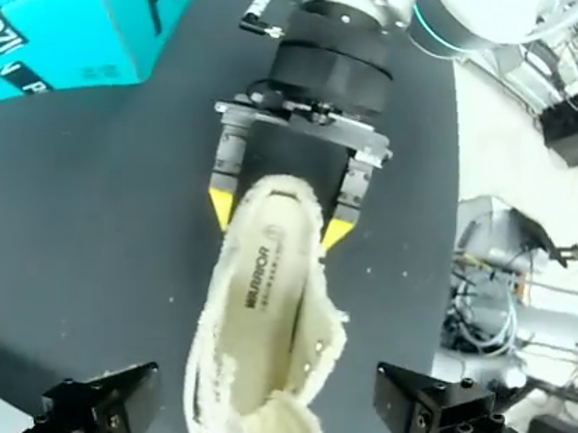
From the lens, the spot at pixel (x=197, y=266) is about 25 centimetres away.
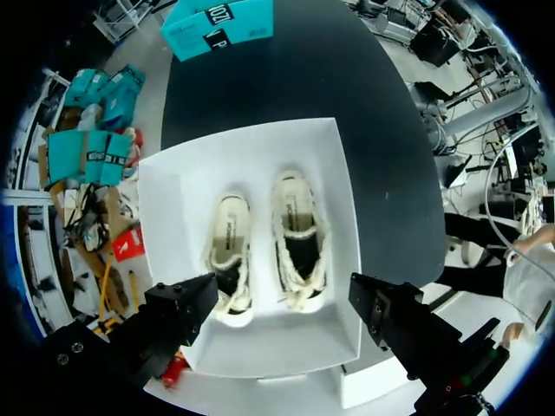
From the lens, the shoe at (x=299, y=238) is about 27 centimetres away.
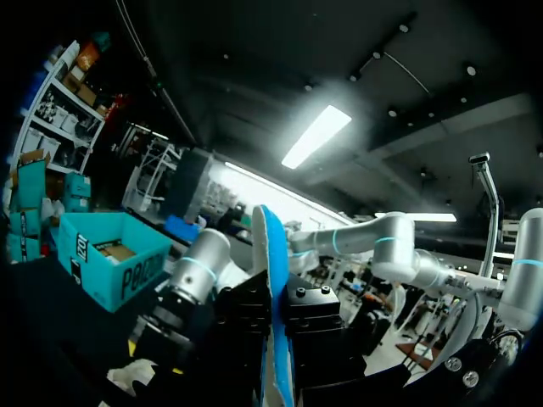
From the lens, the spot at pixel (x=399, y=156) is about 244 centimetres away.
